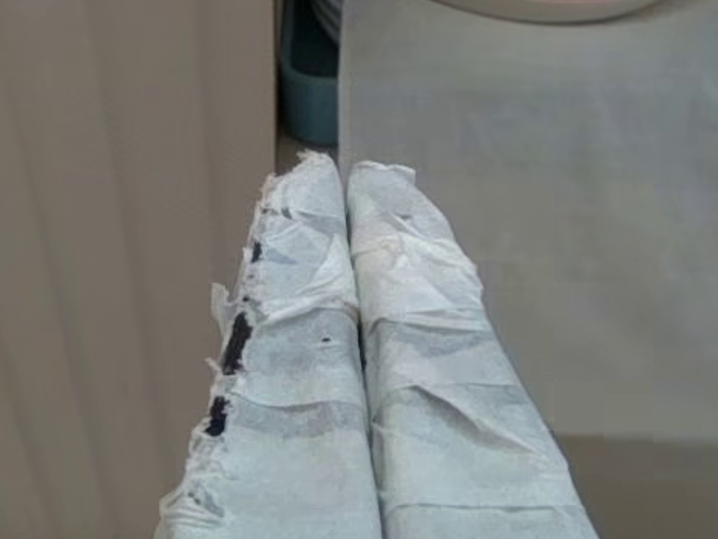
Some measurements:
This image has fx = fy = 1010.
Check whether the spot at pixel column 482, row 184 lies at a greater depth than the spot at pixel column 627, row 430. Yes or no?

No

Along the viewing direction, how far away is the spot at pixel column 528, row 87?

Approx. 47.8 cm

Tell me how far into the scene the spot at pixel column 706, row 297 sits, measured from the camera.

Approx. 54.1 cm

